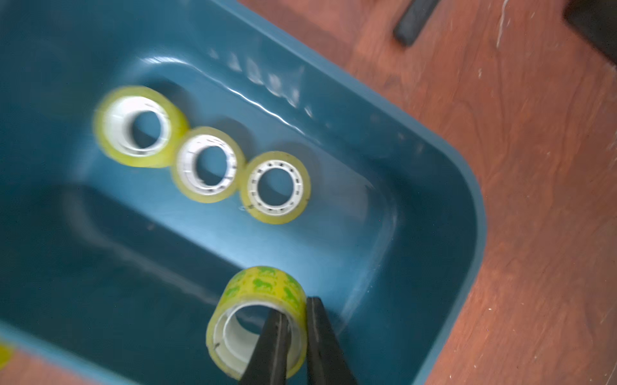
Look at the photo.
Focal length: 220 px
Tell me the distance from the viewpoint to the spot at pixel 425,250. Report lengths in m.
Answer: 0.137
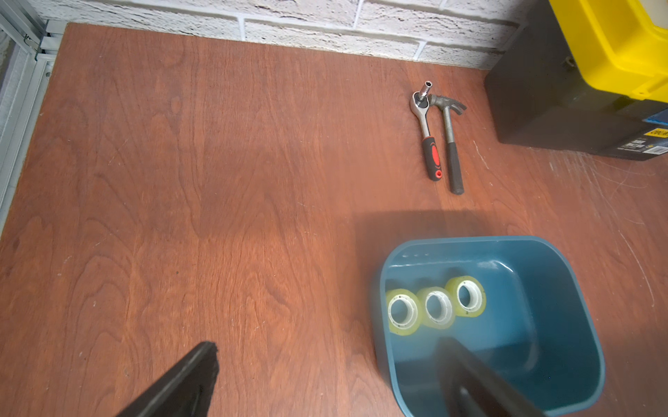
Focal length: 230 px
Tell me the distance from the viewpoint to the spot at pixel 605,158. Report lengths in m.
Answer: 0.442
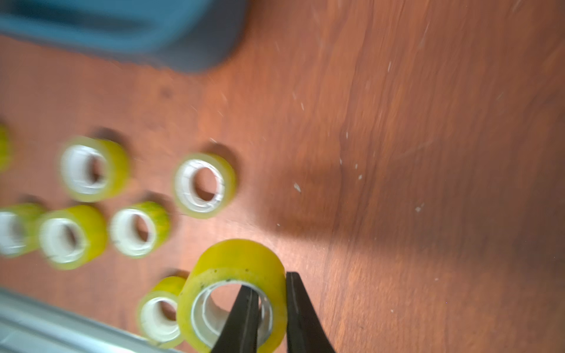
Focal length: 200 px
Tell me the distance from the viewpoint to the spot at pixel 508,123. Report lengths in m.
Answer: 0.130
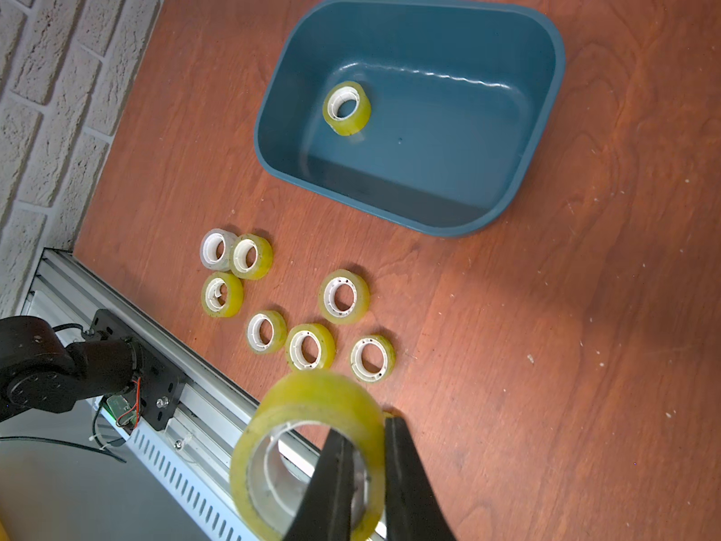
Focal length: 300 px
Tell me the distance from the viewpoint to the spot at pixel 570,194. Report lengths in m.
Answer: 0.237
